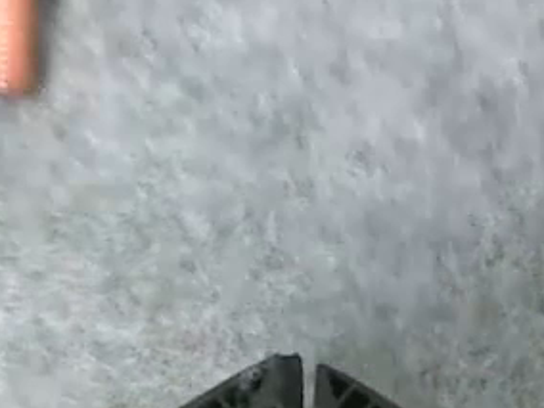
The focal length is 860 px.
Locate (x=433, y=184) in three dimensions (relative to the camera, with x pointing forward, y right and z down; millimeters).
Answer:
(151, 29, -3)

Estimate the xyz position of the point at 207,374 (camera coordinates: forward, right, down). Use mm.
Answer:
(150, -11, 29)

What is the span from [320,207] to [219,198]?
1.8 centimetres

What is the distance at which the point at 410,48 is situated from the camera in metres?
0.155

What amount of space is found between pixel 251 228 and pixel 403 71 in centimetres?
3.9

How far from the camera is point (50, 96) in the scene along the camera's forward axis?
162mm

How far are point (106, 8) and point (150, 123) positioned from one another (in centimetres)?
2.3

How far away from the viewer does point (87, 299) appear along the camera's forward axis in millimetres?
154

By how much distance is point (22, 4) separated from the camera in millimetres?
156

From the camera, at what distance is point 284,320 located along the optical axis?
150 millimetres

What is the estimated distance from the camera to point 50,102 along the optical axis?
0.530 ft

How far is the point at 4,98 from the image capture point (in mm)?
163

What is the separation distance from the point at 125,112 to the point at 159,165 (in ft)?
0.039

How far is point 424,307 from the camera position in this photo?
0.147 m

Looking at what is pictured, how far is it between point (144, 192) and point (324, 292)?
0.037 m

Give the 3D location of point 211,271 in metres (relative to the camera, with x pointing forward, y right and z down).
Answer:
(0.153, -0.011, 0.012)

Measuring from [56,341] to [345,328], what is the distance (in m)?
0.050

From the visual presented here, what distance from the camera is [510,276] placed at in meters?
0.146
